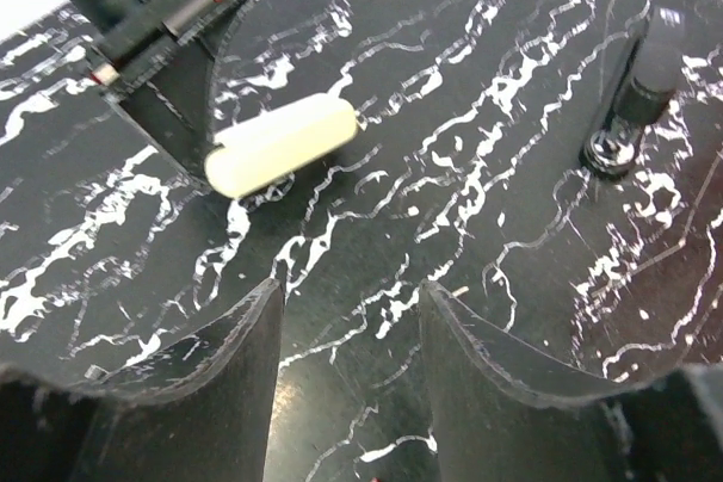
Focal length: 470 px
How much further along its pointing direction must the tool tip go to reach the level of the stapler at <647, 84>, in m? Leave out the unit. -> 0.163
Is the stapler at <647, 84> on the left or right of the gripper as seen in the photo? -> right
